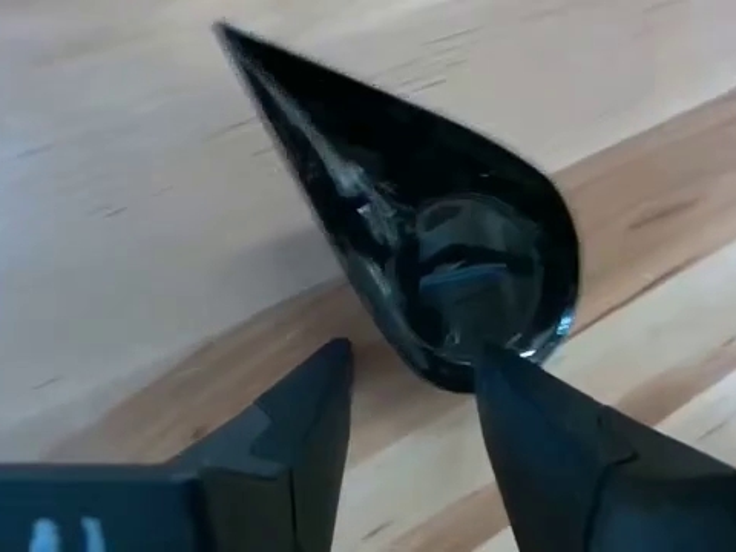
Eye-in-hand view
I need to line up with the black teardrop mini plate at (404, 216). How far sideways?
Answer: 0.005 meters left
